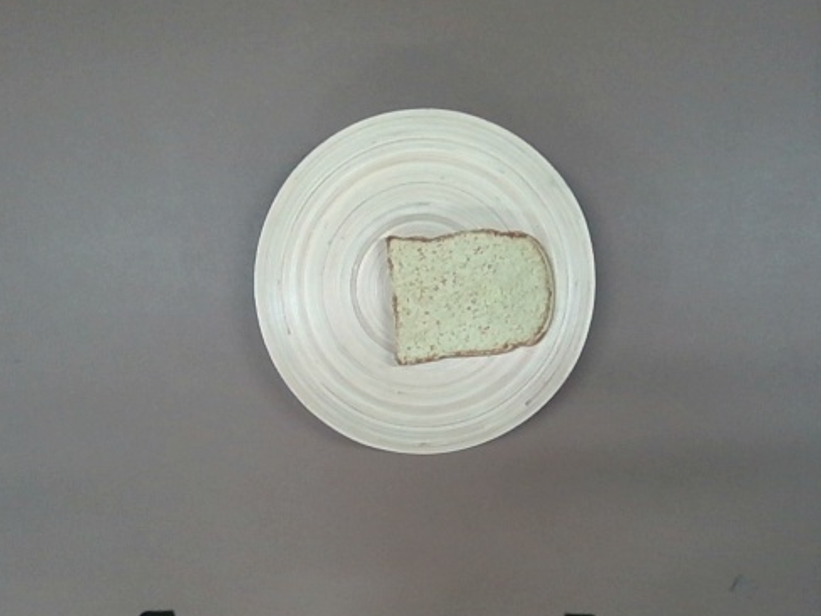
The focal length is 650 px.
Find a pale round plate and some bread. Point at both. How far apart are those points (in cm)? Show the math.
Pale round plate: at (407, 172), depth: about 57.9 cm
Bread: at (475, 290), depth: about 58.3 cm
Gap in the image plane: about 12.1 cm
Depth gap = 58.3 - 57.9 = 0.4 cm
Total distance = sqrt(gap in the image plane^2 + depth gap^2) = sqrt(12.1^2 + 0.4^2) = 12.1 cm
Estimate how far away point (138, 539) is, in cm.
66.7
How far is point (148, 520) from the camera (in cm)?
66.4
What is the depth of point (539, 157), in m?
0.555
